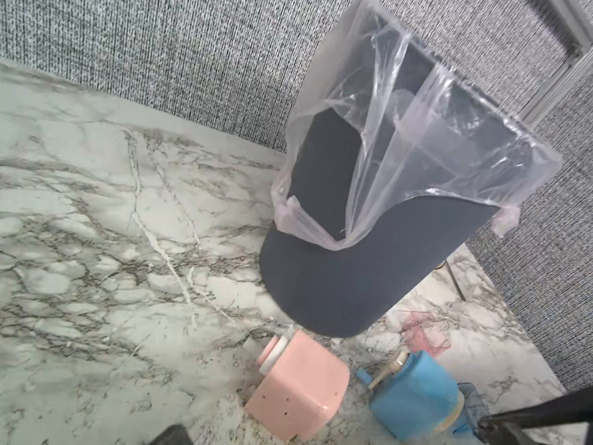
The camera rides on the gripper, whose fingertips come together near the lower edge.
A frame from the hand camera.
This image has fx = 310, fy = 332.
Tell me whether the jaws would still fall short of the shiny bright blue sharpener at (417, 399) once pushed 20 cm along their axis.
No.
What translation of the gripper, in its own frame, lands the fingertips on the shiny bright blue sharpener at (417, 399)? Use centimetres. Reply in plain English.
The TCP reaches the shiny bright blue sharpener at (417, 399) after a tool-frame translation of 8.2 cm right, 16.9 cm down and 16.0 cm forward.
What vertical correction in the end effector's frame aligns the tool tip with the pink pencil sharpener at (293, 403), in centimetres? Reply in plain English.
The gripper's vertical error to the pink pencil sharpener at (293, 403), expressed in its own frame, is 11.4 cm down.
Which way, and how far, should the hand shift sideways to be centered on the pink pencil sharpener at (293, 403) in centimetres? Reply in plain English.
The lateral offset of the pink pencil sharpener at (293, 403) from the gripper fingertips is 3.3 cm left.
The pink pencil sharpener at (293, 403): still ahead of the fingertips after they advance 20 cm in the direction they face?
No.
